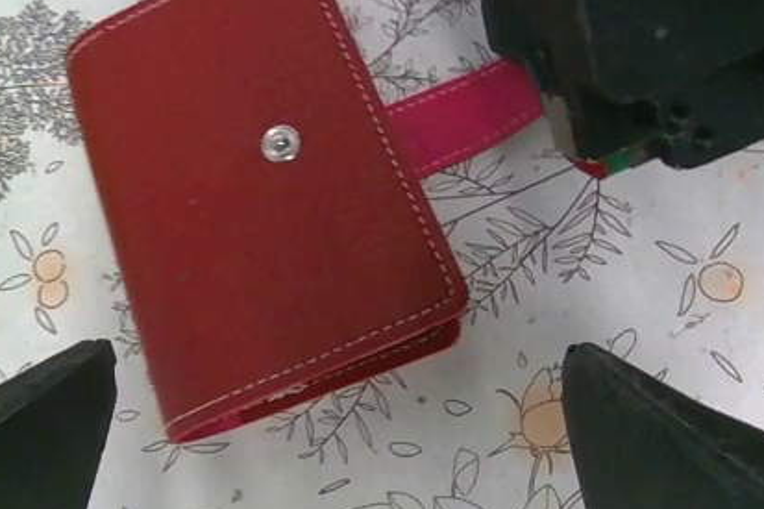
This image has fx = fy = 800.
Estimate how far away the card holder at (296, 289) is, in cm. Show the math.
True span ≈ 7.2 cm
Edge pixels: (111, 239), (393, 131)
Apparent span = √((393 − 111)² + (239 − 131)²) = 302 px
Depth = focal length × true span / apparent span = 800 × 7.2 / 302 = 19.1 cm
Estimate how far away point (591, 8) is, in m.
0.091
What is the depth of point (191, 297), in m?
0.182
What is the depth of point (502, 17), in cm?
17.2
